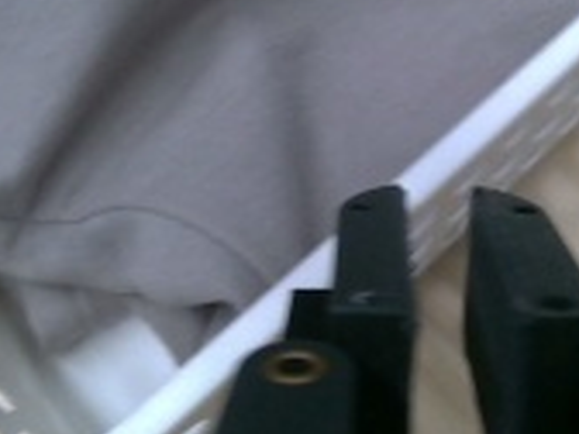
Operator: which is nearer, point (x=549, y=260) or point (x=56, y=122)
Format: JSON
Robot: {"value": "point (x=549, y=260)"}
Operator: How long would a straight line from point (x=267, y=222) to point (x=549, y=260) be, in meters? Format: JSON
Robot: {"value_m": 0.107}
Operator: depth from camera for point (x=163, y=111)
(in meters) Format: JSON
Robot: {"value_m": 0.197}
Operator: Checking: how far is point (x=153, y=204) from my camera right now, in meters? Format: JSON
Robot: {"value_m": 0.186}
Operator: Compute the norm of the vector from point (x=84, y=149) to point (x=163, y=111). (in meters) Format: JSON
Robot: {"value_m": 0.022}
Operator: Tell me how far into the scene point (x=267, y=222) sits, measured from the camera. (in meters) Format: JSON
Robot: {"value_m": 0.182}
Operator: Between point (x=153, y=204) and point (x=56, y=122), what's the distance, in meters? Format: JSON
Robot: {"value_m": 0.031}
